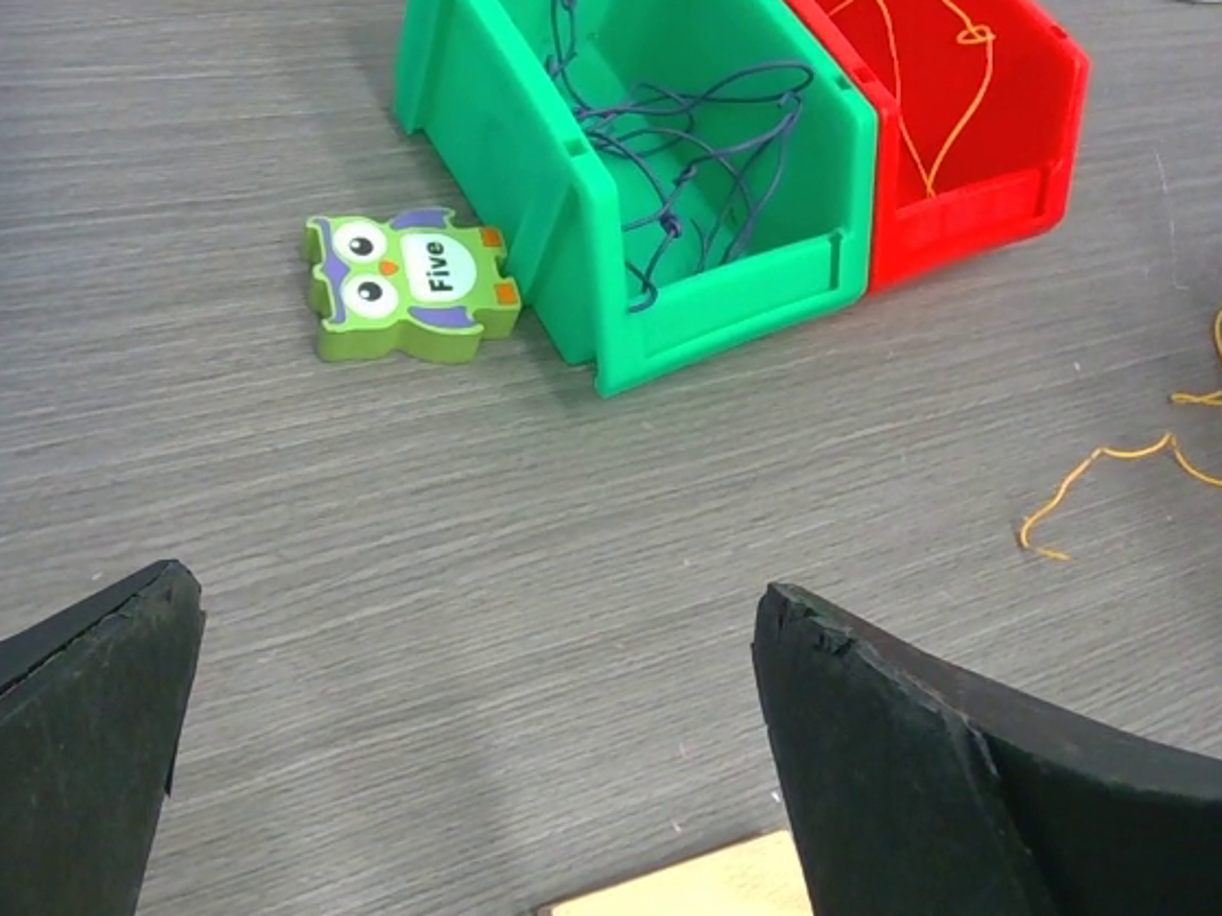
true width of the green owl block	0.069 metres
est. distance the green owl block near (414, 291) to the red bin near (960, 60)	0.280 metres
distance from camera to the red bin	0.413 metres
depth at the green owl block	0.318 metres
